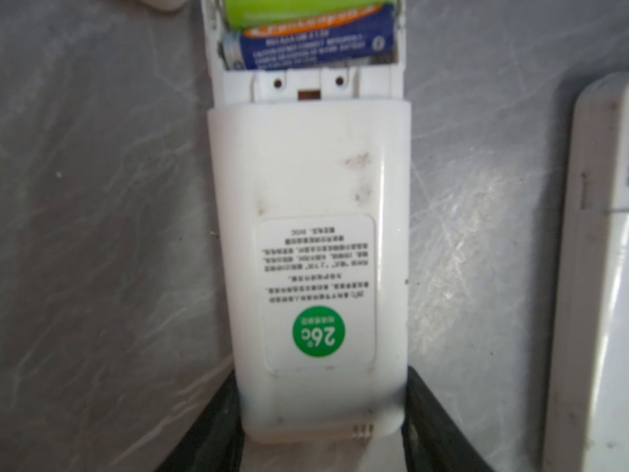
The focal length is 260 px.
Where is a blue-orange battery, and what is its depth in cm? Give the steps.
Position in the image: (352, 33)
Opposite edges: (224, 54), (394, 27)
Apparent span = sqrt((394 - 224)^2 + (54 - 27)^2) = 172 px
Real span ≈ 4.4 cm
Depth = focal length * real span / apparent span = 260 * 4.4 / 172 = 6.7 cm
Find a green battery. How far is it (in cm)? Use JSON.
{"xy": [245, 20], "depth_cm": 6.7}
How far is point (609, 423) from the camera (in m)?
0.081
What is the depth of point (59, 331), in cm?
9.5
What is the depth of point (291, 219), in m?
0.070
